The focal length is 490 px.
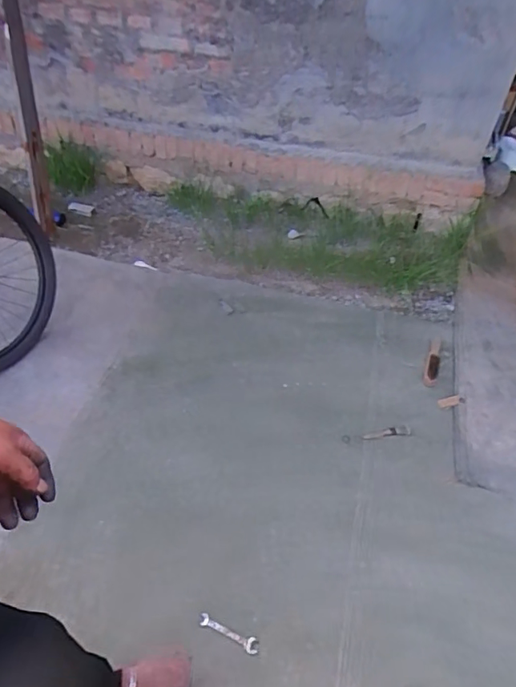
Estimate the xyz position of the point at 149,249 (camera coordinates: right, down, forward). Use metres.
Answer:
(-0.515, -0.447, 2.327)

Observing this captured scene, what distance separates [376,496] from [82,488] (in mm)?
831

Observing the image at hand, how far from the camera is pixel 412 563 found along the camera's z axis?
4.052 ft

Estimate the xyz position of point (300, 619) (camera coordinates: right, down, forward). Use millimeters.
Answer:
(102, 657, 1168)

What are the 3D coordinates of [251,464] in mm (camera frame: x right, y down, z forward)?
(-18, 354, 1428)

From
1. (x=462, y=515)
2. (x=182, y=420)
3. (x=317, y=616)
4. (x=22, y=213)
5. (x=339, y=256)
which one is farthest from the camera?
(x=339, y=256)

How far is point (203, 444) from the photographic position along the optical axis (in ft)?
4.83

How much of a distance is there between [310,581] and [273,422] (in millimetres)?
469

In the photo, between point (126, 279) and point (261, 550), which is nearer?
point (261, 550)

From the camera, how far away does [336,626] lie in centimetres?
115.0

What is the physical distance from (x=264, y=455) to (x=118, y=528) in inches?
17.60

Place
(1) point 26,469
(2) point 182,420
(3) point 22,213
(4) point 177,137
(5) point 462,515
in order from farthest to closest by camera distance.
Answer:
1. (4) point 177,137
2. (3) point 22,213
3. (2) point 182,420
4. (5) point 462,515
5. (1) point 26,469

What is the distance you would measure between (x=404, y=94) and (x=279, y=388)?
1.07 metres

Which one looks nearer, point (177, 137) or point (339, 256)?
point (339, 256)

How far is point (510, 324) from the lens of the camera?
173.9 cm

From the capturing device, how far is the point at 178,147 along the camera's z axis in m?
2.63

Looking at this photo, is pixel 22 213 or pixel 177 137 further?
pixel 177 137

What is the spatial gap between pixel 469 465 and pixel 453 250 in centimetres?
89.1

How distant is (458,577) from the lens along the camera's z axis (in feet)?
3.94

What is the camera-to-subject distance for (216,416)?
5.065 feet

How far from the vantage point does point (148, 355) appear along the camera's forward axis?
1793 millimetres

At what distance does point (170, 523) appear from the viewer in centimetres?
131.7

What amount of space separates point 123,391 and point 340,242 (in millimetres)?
1102
